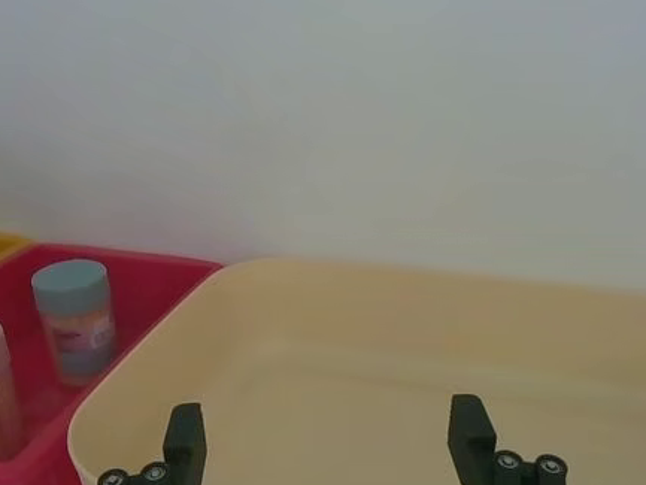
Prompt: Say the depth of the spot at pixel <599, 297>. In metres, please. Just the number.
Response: 0.392

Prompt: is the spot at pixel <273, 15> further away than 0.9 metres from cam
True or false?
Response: false

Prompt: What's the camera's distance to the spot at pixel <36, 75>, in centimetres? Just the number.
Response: 44.1

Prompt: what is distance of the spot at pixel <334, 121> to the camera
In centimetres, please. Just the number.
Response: 40.5

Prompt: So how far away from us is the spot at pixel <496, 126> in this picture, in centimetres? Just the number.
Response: 37.9

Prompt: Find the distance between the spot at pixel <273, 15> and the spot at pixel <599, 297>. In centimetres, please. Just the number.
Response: 28.2

